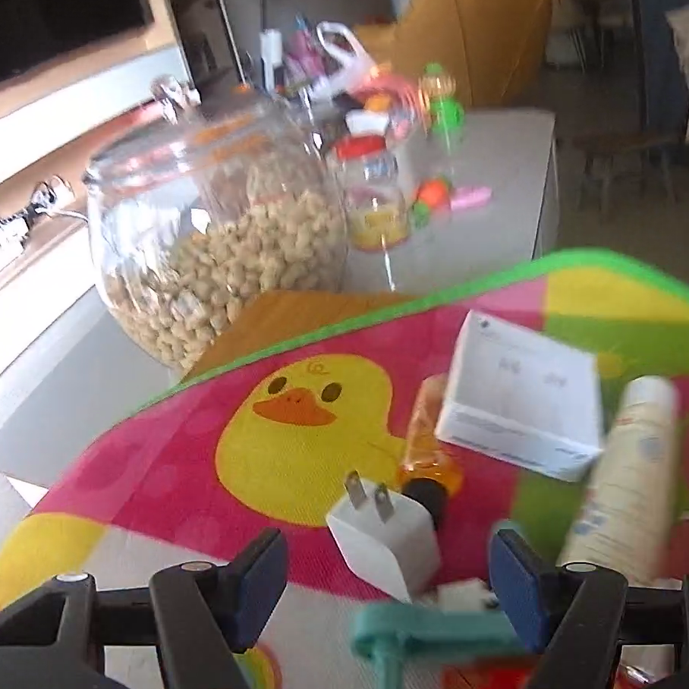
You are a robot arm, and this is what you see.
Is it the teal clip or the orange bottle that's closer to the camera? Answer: teal clip
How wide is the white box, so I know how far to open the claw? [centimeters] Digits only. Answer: 7.3
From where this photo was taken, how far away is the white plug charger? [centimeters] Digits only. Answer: 18.8
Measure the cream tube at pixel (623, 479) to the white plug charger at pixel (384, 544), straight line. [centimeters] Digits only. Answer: 10.2
